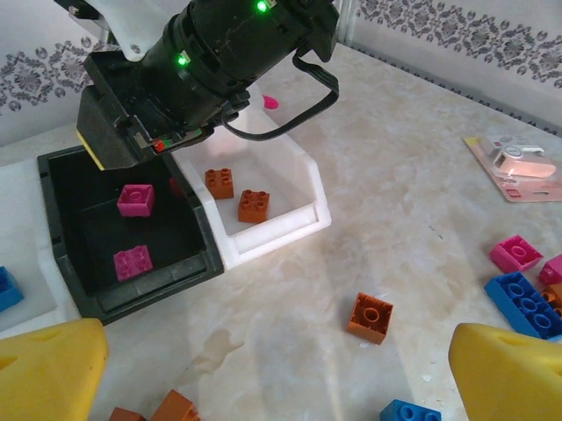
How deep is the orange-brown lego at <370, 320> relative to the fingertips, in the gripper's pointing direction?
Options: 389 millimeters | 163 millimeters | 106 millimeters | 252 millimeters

163 millimeters

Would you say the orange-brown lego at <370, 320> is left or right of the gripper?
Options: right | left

right

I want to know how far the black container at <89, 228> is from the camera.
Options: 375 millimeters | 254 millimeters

375 millimeters

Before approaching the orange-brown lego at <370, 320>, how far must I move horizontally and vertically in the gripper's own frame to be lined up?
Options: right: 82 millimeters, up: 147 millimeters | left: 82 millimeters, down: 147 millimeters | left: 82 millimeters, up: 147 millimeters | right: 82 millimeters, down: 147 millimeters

right: 82 millimeters, down: 147 millimeters

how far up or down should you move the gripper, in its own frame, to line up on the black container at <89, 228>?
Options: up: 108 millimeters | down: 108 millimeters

down: 108 millimeters

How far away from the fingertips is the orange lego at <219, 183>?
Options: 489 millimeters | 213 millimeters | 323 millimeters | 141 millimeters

323 millimeters

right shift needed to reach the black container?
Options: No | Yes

No

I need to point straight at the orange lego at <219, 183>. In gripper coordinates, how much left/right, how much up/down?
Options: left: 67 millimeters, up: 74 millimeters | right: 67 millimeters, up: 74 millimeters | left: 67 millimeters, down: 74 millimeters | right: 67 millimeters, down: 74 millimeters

left: 67 millimeters, down: 74 millimeters

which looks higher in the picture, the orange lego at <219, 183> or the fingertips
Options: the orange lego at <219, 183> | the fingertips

the orange lego at <219, 183>

